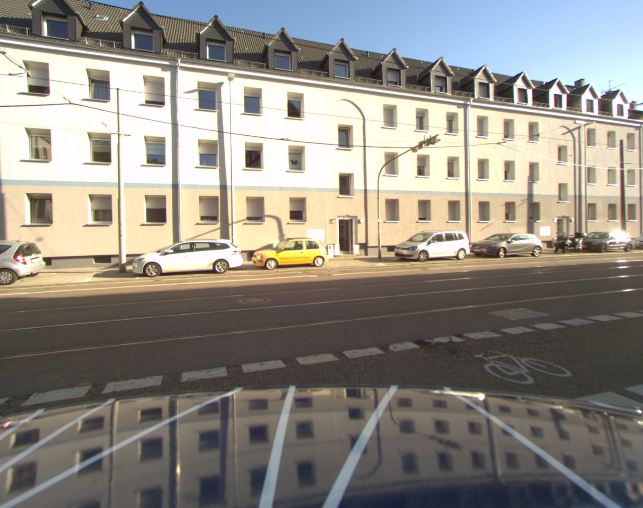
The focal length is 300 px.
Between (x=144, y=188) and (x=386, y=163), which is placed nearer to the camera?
(x=144, y=188)

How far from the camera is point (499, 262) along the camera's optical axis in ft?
51.1

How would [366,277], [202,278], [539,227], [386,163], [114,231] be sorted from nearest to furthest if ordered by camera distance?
[366,277]
[202,278]
[114,231]
[386,163]
[539,227]

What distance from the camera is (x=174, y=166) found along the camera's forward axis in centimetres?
1478

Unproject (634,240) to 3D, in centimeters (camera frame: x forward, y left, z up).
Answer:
(2562, -2375, 113)

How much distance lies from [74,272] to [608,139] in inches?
1613

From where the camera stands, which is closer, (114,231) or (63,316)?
(63,316)

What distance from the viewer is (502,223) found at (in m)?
23.6

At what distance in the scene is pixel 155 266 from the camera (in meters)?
11.7

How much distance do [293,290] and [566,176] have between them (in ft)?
90.8

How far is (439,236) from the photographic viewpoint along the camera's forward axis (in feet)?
55.9

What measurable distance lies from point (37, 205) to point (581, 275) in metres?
22.5

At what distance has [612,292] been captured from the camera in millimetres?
8357

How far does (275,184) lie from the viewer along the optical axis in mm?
16926

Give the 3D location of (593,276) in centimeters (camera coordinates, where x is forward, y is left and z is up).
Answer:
(1080, -871, -67)

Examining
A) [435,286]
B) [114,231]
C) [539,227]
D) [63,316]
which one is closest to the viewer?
[63,316]

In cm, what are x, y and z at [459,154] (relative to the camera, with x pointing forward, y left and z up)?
(2184, -950, 705)

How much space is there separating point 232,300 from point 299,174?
37.2ft

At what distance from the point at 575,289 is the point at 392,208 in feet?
41.4

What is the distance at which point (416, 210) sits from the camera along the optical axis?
2072cm

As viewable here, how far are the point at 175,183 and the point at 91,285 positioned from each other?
653 centimetres

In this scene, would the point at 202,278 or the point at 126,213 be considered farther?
the point at 126,213

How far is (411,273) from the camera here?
40.2ft
